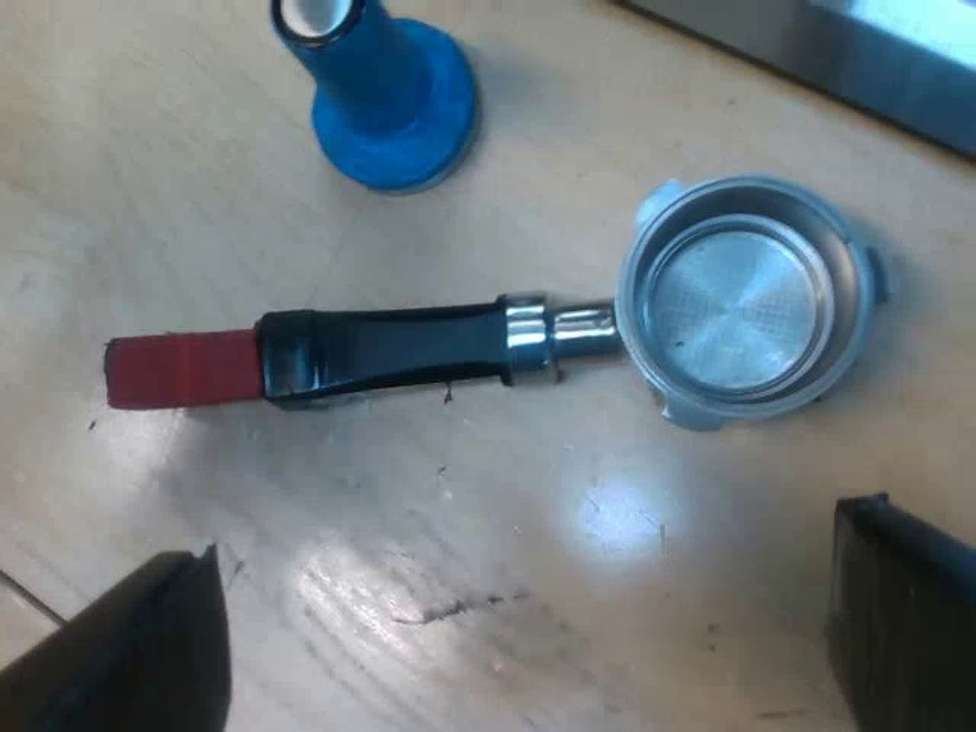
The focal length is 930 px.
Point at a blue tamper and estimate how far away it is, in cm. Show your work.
Pixel: (394, 107)
Edges: (313, 106), (461, 50)
Size in the image = sqrt((461 - 313)**2 + (106 - 50)**2) = 158 px
Physical size ~ 4.7 cm
Distance from the camera = focal length * physical size / size in the image = 930 * 4.7 / 158 = 27.7 cm
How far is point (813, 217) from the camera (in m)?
0.232
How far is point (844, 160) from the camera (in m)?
0.261
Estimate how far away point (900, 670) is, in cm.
8.8
